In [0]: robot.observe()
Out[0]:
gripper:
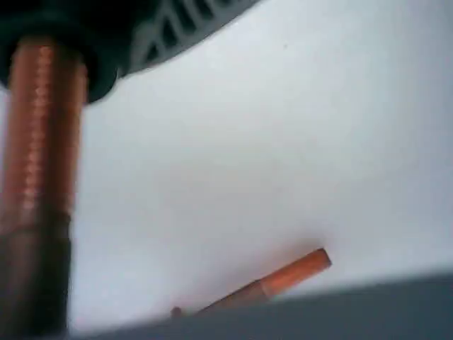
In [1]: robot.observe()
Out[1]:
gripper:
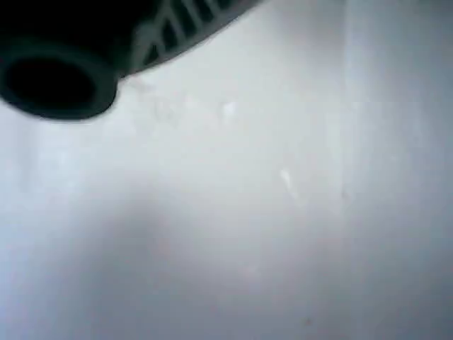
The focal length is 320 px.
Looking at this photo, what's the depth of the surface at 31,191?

18.4 cm

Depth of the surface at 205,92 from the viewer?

17.4 cm

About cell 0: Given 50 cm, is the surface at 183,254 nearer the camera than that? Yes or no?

yes

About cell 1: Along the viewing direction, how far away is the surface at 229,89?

17.4 cm

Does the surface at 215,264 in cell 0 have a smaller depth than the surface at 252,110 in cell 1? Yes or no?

no

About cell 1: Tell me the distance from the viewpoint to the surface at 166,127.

17.8 cm

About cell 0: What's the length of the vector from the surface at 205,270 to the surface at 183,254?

1.8 cm

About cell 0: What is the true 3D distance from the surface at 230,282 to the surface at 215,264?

1.5 cm

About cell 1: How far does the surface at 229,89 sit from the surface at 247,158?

4.0 cm

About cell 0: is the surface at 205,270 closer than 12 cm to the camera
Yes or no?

no

